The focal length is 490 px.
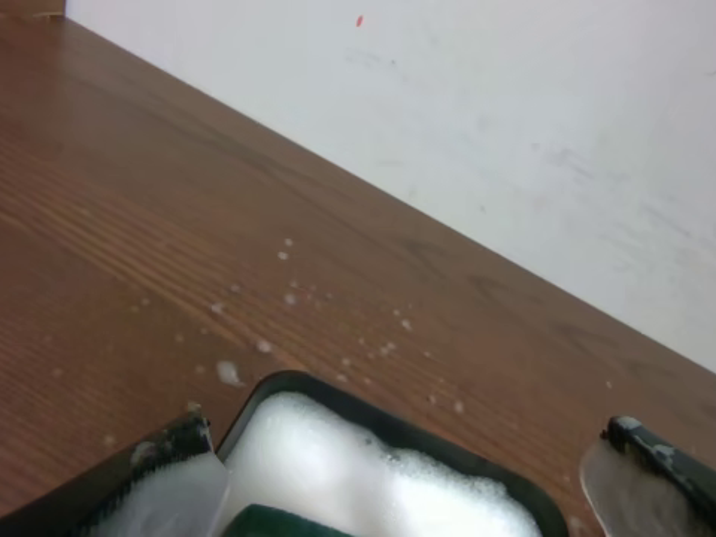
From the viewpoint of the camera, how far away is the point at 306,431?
26.4 centimetres

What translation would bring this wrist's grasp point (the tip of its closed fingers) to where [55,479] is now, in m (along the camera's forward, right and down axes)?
(0.131, -0.141, 0.059)

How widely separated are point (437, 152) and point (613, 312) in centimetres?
31.2

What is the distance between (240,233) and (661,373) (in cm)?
49.6

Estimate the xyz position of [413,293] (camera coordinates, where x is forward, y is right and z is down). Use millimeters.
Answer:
(462, 54, 24)

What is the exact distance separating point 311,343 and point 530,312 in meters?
0.283

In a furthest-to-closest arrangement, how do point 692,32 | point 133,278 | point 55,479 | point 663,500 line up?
point 692,32 > point 133,278 > point 55,479 > point 663,500

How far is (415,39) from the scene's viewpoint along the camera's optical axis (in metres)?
0.539

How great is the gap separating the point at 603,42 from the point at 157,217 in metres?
0.469

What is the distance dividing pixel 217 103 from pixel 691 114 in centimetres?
55.5

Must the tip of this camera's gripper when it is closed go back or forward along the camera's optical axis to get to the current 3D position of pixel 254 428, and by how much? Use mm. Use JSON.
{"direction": "forward", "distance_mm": 159}

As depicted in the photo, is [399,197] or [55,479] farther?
[399,197]

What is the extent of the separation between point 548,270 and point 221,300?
0.427 metres

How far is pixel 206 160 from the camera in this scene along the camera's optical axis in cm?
50.5

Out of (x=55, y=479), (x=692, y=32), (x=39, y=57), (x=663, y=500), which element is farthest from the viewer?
(x=39, y=57)

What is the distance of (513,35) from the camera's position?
0.508 meters

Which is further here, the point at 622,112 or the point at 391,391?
the point at 622,112

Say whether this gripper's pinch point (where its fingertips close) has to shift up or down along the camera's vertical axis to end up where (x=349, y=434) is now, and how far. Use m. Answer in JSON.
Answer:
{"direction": "down", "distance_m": 0.059}

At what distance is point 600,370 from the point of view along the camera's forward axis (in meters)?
0.486

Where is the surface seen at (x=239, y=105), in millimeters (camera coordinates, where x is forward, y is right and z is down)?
(636, -150, -209)

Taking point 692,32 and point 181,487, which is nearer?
point 181,487

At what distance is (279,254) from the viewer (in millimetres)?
428

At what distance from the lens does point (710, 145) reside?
493mm

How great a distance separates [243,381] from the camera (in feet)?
1.007

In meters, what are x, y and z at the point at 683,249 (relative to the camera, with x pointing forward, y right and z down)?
(0.547, 0.394, -0.023)

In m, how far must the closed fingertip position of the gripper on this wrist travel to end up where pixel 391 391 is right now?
0.259

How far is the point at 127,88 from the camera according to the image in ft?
1.849
